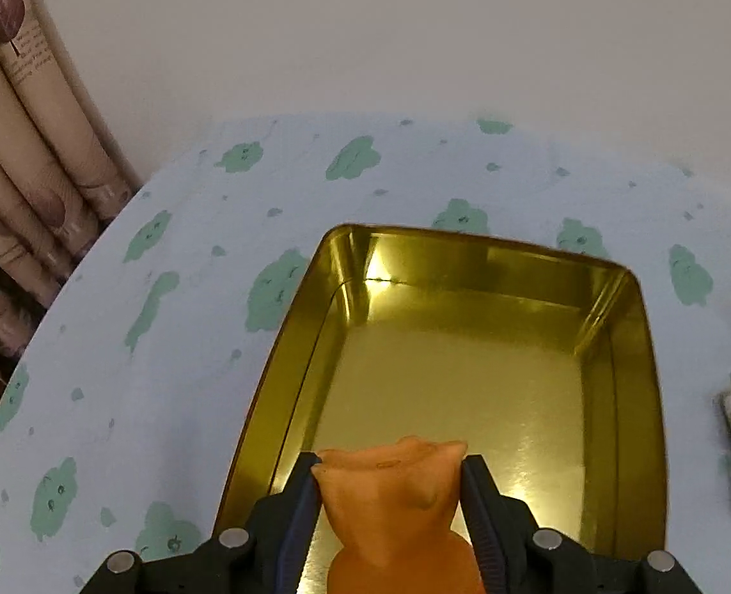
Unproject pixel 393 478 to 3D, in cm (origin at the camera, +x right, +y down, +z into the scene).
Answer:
(0.7, 4.6, 9.2)

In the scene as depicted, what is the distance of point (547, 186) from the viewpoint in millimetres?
295

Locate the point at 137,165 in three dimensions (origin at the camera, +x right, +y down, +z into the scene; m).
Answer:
(-0.404, -0.249, 0.592)

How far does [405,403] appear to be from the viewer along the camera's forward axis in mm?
202

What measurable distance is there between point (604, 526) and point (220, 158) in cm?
44.9

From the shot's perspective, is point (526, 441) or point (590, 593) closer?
point (590, 593)

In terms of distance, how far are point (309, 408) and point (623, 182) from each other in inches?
12.78

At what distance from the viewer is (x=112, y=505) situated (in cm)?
17.1

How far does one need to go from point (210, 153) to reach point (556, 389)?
410 millimetres

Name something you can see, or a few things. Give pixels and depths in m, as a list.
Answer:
- golden tin box (634, 326): 0.169 m
- desk (141, 377): 0.227 m

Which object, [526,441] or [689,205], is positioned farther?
[689,205]

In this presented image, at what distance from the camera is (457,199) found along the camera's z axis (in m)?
0.296

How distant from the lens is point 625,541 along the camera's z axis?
12.4 centimetres

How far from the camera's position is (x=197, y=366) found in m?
0.230

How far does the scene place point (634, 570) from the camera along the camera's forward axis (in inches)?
2.15

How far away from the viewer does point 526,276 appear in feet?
0.689

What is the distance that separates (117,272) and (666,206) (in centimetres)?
49.5

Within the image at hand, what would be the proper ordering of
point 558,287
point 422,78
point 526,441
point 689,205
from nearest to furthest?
point 526,441, point 558,287, point 689,205, point 422,78
